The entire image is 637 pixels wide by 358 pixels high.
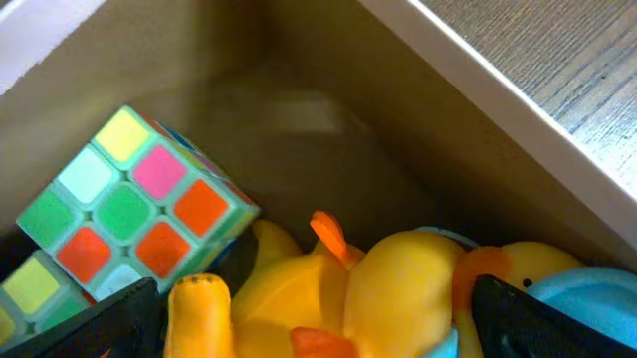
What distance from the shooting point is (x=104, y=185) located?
0.12 m

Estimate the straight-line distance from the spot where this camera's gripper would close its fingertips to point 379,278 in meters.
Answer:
0.02

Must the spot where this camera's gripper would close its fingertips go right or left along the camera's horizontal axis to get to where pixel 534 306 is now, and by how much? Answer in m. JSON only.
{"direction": "right", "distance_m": 0.049}

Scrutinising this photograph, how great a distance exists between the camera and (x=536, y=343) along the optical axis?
68mm

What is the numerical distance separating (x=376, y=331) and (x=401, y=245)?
25mm

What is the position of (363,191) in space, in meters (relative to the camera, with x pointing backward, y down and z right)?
(-0.170, 0.006, 0.023)

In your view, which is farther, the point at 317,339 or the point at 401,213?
the point at 401,213

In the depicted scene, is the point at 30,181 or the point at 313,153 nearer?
the point at 30,181

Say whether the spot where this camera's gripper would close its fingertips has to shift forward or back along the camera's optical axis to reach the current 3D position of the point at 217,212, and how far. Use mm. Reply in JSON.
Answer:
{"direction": "forward", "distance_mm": 19}

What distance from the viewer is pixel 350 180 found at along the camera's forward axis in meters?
0.17

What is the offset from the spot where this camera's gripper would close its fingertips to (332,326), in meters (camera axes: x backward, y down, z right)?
(0.003, 0.008, 0.005)

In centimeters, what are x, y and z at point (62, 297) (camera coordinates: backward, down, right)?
(-11.2, 4.1, -9.0)

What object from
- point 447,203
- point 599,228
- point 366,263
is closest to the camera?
point 599,228

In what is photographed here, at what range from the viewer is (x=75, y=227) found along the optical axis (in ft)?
0.38

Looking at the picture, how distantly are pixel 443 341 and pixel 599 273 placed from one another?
0.04 meters

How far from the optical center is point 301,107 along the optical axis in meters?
0.18

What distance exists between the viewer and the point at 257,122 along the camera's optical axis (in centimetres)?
17.6

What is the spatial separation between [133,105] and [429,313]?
4.90 inches

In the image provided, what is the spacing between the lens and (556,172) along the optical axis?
0.07m

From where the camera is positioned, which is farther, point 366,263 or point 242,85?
point 242,85

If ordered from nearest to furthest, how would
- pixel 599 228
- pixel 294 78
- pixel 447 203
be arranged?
pixel 599 228
pixel 447 203
pixel 294 78

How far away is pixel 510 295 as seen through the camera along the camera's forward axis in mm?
77

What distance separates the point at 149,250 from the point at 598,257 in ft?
0.44

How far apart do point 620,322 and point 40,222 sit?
0.18 m

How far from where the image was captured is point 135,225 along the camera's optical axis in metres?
0.11

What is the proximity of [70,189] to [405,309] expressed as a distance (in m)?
0.12

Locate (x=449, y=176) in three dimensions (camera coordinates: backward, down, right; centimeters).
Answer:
(-12.5, -0.1, 5.0)
